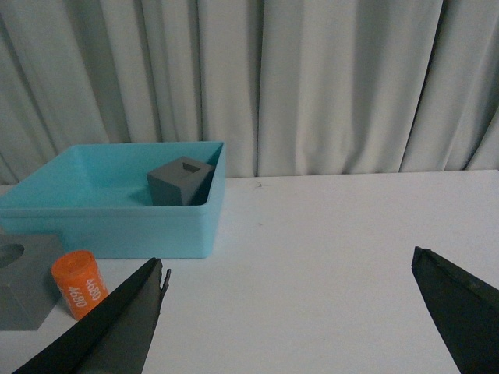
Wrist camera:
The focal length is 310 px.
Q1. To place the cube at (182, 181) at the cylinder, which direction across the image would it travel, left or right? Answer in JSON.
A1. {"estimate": "left"}

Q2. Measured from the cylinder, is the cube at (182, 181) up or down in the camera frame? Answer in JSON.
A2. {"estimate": "up"}

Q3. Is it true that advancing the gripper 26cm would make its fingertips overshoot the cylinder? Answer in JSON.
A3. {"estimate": true}

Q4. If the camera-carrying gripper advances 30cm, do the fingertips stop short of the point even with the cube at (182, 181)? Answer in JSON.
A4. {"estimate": true}

